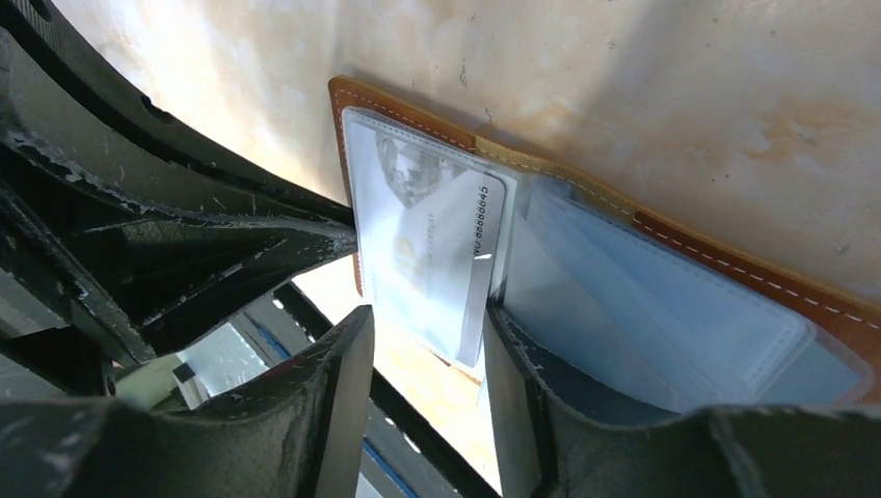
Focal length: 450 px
Dragging the card holder at pixel (802, 352) to the right in the image: toward the centre or away from the centre?
away from the centre
To protect a centred gripper from the card holder at pixel (802, 352), on which side should a bumper pad go, right or left?
right
